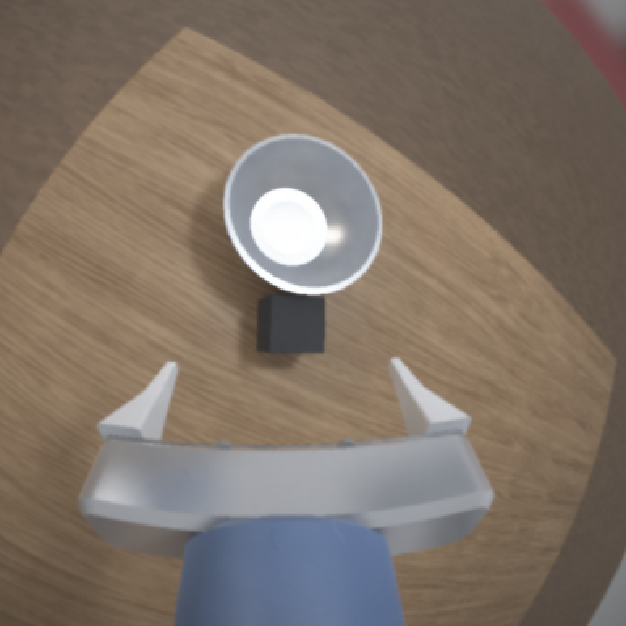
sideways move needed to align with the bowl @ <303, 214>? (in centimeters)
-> 1.7 centimeters right
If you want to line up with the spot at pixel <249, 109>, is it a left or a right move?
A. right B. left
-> B
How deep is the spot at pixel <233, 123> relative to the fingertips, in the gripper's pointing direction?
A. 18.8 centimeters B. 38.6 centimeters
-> A
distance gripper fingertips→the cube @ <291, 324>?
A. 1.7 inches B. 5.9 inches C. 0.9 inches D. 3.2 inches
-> D
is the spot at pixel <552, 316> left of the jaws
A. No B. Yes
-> A
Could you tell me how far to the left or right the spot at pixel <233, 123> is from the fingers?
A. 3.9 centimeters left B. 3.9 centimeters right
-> A
